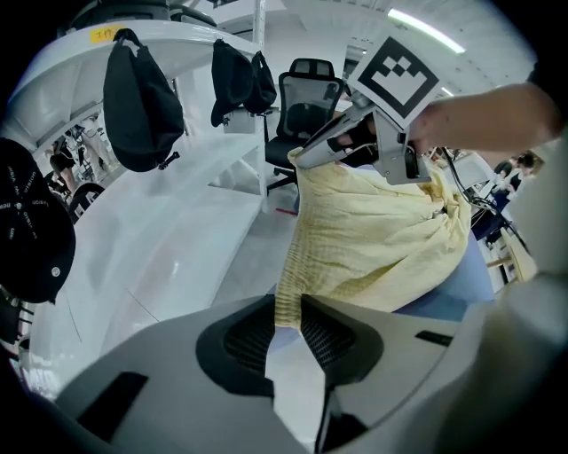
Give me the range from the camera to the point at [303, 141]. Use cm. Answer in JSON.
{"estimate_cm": 102.4}

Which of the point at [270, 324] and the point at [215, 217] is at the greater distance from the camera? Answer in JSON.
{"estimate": "point at [215, 217]"}

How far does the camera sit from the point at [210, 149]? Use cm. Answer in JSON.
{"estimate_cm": 46.7}

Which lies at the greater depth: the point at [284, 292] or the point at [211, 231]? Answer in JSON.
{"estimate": "point at [211, 231]"}

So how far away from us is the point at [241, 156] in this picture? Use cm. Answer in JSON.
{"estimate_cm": 53.0}

